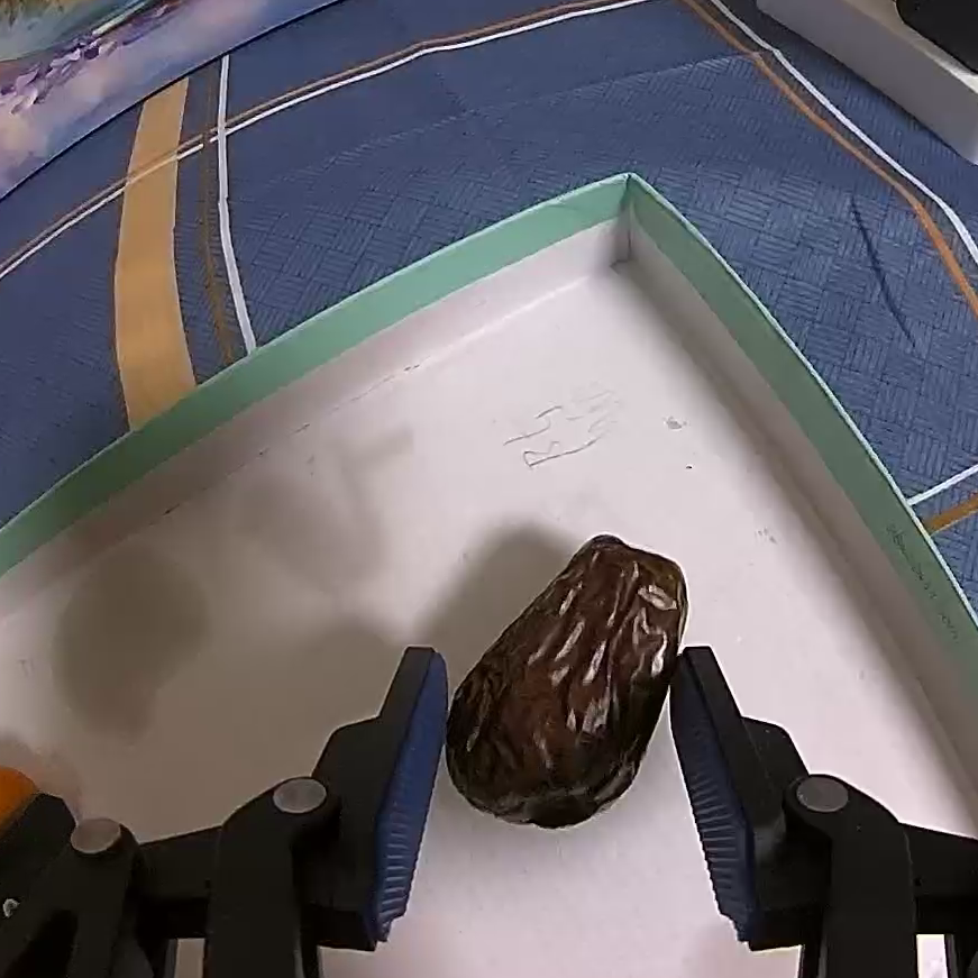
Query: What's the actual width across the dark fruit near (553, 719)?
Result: 31 mm
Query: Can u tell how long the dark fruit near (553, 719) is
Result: 52 mm
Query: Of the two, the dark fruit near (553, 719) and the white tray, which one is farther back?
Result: the white tray
